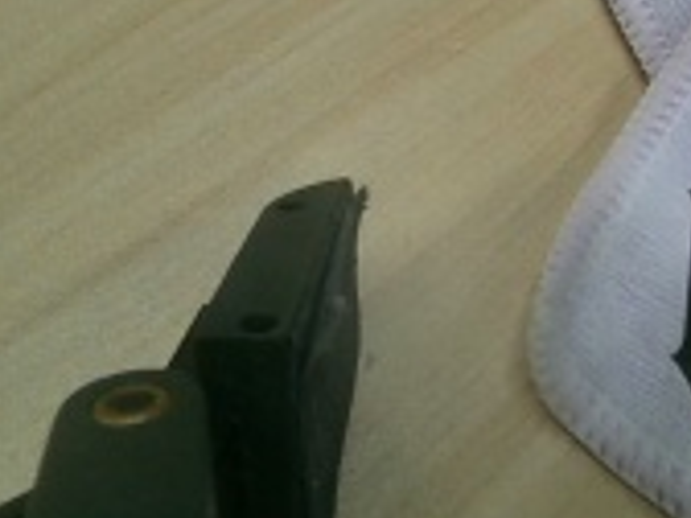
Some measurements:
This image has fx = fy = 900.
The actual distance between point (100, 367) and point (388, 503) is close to 4.0 centimeters.
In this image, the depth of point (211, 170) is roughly 13.0 centimeters.
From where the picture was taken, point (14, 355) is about 11.5 centimeters away.
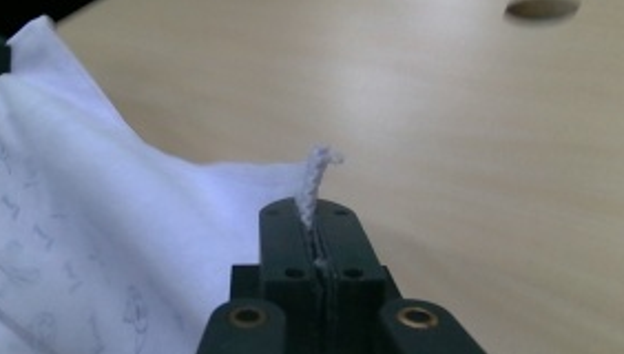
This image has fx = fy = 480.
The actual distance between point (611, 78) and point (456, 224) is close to 14.9 centimeters.
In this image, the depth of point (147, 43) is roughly 51.1 centimeters.
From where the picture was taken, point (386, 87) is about 35.3 centimeters away.
